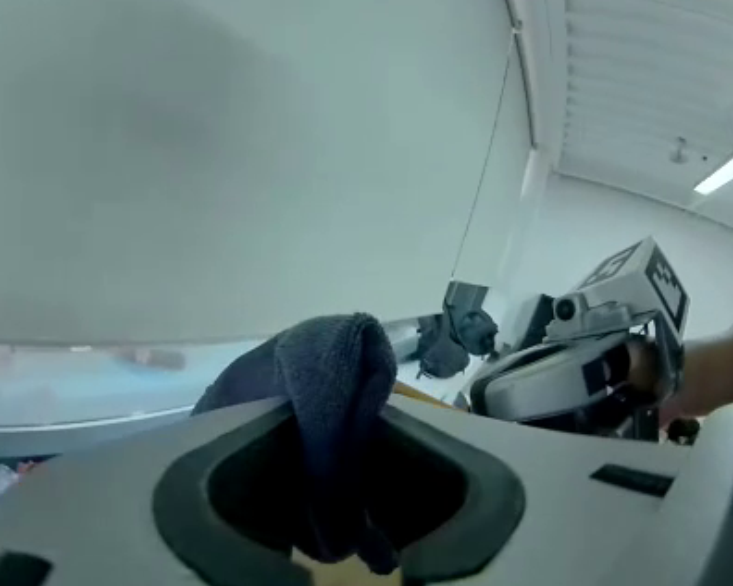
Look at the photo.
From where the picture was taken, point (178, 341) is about 40.2 cm away.
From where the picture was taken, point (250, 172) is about 40.5 cm away.
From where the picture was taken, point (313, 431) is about 8.3 cm away.
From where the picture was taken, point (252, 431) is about 7.4 cm away.
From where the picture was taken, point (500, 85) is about 128.1 cm away.
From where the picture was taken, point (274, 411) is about 8.5 cm away.
